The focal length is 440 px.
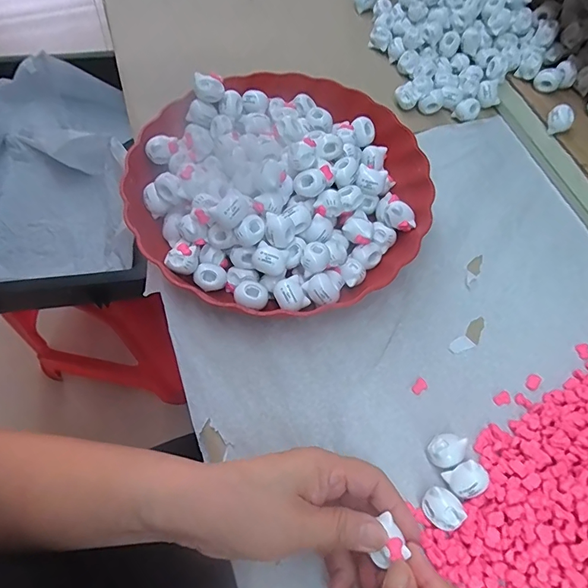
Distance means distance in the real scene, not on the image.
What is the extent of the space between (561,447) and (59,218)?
717mm

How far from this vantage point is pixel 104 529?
0.247 m

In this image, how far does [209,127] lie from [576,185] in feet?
1.142

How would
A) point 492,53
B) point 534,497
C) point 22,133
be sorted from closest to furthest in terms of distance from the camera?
point 534,497
point 492,53
point 22,133

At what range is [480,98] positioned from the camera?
461 mm

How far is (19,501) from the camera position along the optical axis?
0.791 feet

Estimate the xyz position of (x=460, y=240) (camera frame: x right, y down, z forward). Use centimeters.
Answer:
(14.8, -4.7, 39.1)

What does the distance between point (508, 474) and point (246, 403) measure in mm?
183

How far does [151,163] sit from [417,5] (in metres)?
0.362

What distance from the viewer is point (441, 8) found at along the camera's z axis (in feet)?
1.600

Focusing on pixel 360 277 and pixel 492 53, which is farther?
pixel 492 53

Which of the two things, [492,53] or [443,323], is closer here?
[443,323]

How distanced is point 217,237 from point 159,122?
0.425ft

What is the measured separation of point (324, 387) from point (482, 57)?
40.6cm

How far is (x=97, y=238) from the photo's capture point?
667 millimetres

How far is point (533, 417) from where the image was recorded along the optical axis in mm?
316

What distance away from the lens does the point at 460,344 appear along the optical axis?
1.135 feet

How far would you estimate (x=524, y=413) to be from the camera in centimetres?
32.2

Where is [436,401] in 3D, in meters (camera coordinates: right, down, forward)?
(0.105, 0.080, 0.325)

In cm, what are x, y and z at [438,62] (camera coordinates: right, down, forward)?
(15.8, -25.5, 48.3)

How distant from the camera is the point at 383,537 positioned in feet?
0.784

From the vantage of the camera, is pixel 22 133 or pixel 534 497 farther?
pixel 22 133

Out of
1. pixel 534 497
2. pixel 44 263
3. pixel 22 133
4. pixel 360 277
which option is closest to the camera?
pixel 534 497
